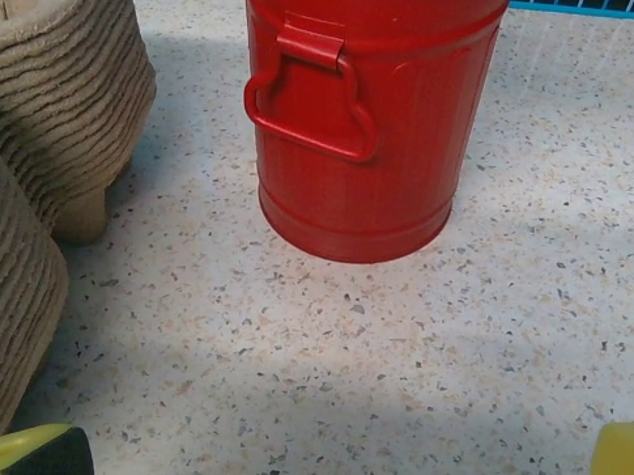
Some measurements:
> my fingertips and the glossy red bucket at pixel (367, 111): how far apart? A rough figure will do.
about 4 inches
